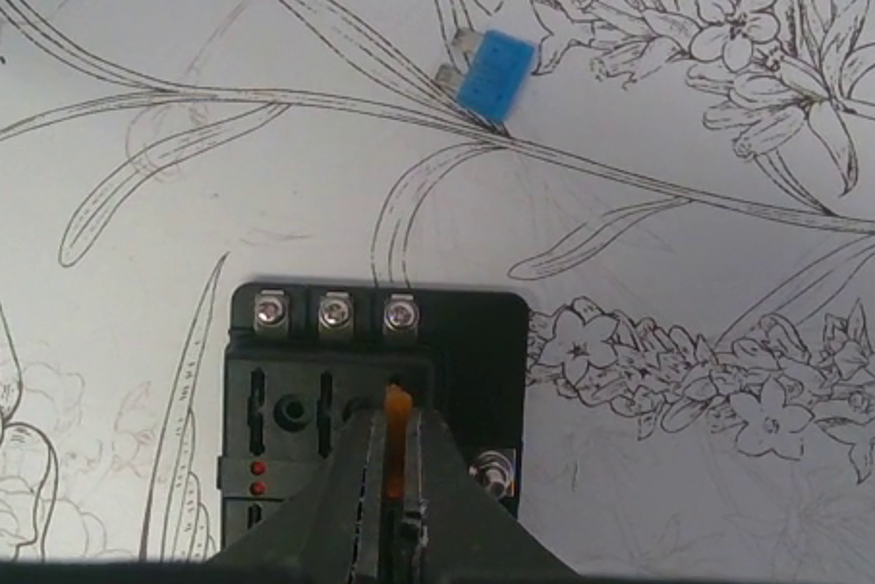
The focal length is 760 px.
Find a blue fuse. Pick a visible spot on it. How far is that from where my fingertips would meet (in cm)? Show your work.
Where the fingertips would meet: at (375, 431), depth ≈ 14.9 cm
Blue fuse: at (485, 91), depth ≈ 17.8 cm
Ahead = object depth − fingertip depth = 17.8 − 14.9 = 2.9 cm
Right of the fingertips ≈ 2.5 cm
Down from the fingertips ≈ -7.6 cm
Total distance = √(ahead² + right² + down²) = √(2.9² + 2.5² + (-7.6)²) = 8.5 cm
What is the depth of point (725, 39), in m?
0.180
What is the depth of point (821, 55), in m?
0.180
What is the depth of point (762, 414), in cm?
18.7
